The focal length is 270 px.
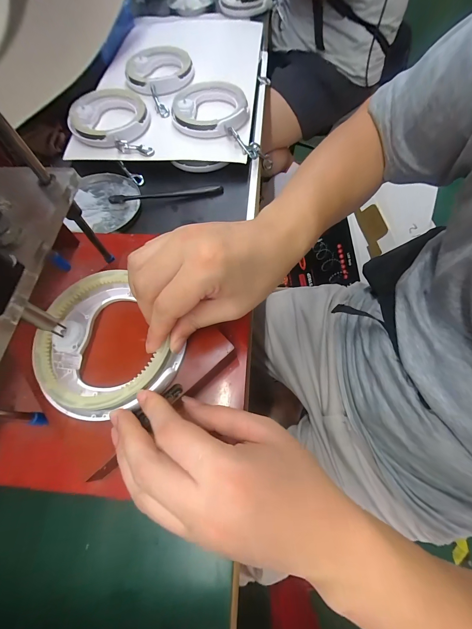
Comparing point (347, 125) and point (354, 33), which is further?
point (354, 33)

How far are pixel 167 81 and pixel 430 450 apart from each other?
69.9 centimetres

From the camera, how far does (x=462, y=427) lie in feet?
0.892

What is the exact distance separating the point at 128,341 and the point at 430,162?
1.125 feet

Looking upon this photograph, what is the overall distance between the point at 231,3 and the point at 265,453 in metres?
1.005

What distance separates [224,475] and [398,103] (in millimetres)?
356

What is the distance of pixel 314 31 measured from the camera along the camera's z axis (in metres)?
0.724

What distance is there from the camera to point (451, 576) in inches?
7.07

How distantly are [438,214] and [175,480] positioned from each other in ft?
2.553

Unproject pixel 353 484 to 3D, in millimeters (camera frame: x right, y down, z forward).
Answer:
(170, 244, 382)

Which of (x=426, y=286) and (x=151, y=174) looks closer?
(x=426, y=286)

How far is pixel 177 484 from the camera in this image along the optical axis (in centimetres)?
15.4

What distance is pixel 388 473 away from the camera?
0.369 m

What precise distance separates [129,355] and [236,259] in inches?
5.44

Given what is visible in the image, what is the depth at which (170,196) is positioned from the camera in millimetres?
418

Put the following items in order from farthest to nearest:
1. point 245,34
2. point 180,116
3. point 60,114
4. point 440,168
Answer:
point 245,34
point 60,114
point 180,116
point 440,168

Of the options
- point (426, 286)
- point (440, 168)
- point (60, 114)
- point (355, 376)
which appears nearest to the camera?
point (440, 168)

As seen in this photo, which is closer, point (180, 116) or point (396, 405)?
point (396, 405)

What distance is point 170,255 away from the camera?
0.189m

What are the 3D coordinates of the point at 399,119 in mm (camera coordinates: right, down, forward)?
(160, -191, 259)

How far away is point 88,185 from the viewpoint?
1.435ft

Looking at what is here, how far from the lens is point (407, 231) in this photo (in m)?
0.708

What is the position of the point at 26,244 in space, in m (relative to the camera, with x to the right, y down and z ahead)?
(-0.148, -0.049, 0.187)
